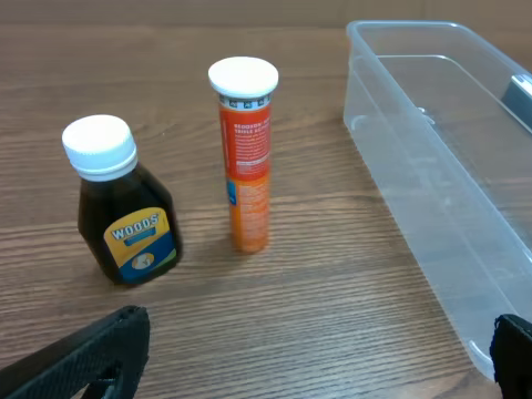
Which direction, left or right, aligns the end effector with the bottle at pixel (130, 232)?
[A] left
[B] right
[A] left
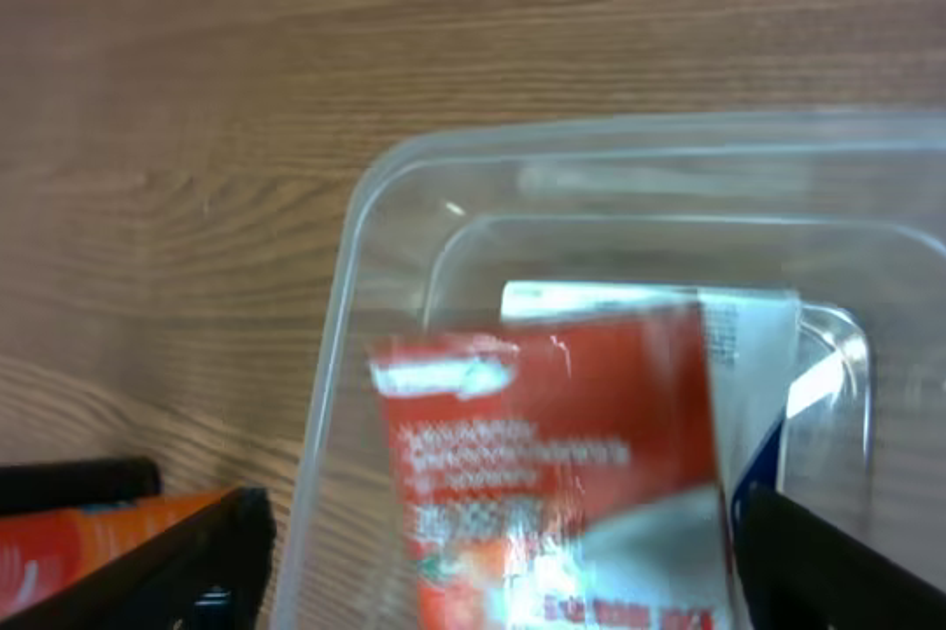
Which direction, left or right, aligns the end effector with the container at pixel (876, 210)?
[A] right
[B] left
[A] right
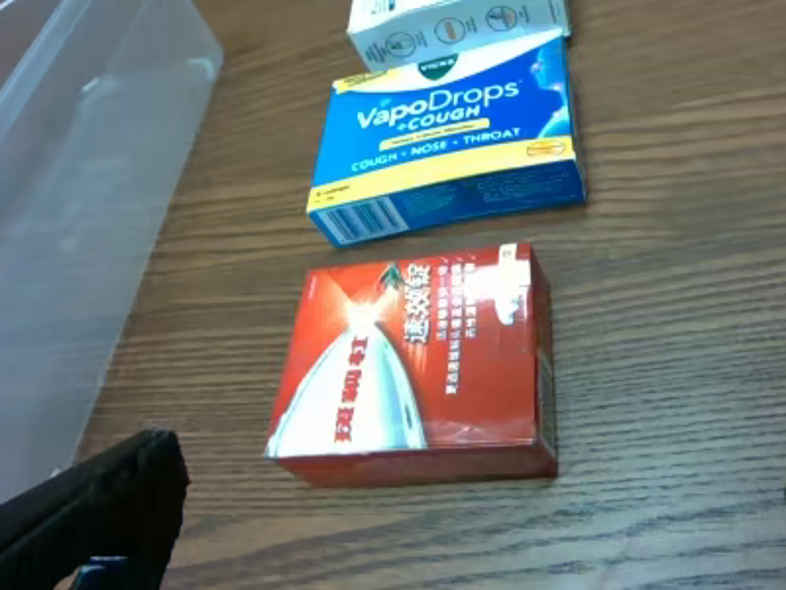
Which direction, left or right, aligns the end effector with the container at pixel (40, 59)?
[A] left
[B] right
[A] left
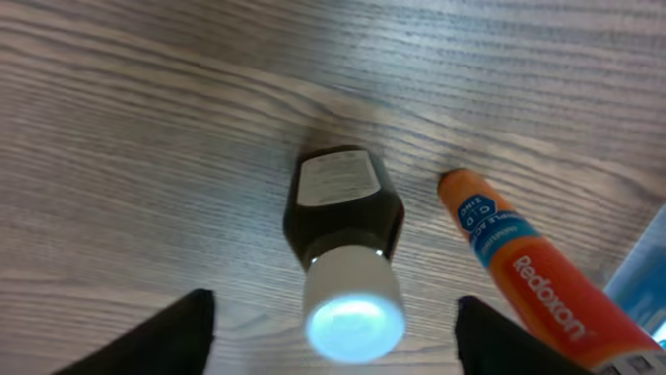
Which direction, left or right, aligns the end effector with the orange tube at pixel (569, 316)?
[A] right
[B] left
[A] right
